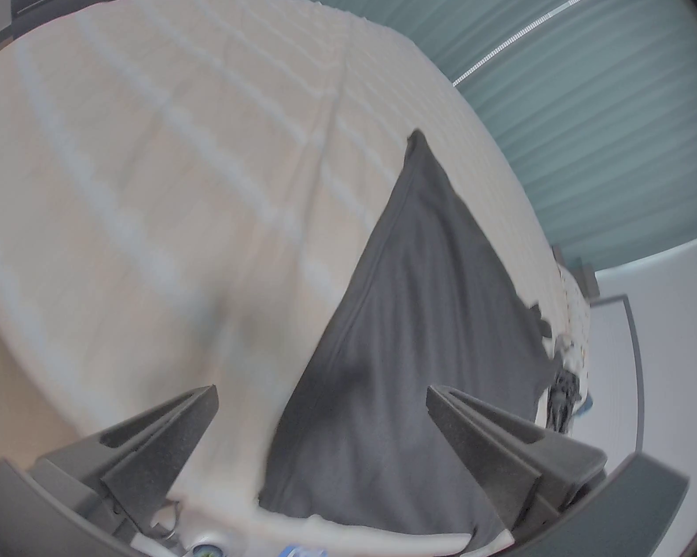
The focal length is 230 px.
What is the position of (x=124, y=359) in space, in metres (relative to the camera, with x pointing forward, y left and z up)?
(0.074, 0.105, -0.040)

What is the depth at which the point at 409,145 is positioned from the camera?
0.905 ft

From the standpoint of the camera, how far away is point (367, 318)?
166mm

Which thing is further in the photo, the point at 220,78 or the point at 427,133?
the point at 427,133

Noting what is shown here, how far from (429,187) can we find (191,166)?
0.247 m

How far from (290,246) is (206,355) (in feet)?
0.267

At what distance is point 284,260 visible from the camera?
137 mm

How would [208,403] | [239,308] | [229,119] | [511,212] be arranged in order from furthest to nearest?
[511,212]
[229,119]
[239,308]
[208,403]

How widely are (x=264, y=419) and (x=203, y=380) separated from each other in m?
0.040

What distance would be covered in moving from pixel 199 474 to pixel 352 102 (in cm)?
36.5

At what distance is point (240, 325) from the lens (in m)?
0.113

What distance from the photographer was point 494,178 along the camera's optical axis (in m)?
0.578

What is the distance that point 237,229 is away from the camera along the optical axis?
124mm

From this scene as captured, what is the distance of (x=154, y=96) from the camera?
0.101 metres

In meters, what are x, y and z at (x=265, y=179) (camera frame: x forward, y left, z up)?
(0.143, 0.056, 0.069)

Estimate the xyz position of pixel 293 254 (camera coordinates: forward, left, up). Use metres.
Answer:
(0.142, 0.035, 0.015)

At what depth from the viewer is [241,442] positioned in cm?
9.7

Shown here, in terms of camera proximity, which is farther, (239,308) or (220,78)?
(220,78)

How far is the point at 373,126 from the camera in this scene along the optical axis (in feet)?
0.803

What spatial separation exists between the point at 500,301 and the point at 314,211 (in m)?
0.316

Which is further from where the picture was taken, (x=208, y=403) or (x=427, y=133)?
(x=427, y=133)

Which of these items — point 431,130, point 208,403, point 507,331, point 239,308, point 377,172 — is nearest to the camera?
point 208,403

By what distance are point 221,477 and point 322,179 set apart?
0.701ft
